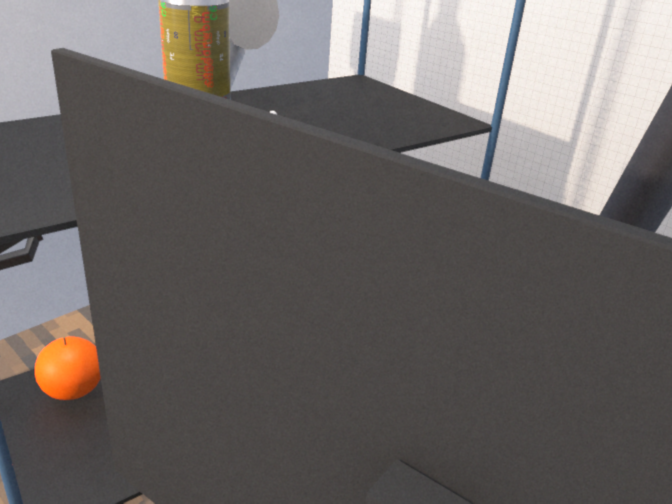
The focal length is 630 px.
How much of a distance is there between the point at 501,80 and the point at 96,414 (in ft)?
1.804

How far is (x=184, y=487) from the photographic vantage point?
1.458 ft

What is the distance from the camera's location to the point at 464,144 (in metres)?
0.887

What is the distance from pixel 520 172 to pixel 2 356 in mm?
687

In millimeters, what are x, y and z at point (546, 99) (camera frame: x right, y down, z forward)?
(259, -188, 784)

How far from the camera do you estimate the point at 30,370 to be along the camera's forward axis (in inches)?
28.48

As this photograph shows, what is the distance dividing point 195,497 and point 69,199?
232 mm

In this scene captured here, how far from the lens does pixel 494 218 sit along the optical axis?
8.69 inches

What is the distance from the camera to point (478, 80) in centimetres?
84.0

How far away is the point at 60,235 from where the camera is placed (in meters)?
2.567

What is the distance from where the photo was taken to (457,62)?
33.60 inches

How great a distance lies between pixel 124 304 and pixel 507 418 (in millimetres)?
252

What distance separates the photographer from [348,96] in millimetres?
737

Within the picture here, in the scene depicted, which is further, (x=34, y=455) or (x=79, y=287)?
(x=79, y=287)

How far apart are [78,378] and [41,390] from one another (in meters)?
0.072

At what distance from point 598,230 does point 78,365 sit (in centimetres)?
59.2

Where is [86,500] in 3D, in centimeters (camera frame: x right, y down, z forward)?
(-23.0, 22.9, 58.0)

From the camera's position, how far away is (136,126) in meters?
0.323

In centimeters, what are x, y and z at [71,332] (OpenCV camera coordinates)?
(-33.5, 10.2, 79.7)

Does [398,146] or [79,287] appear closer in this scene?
[398,146]
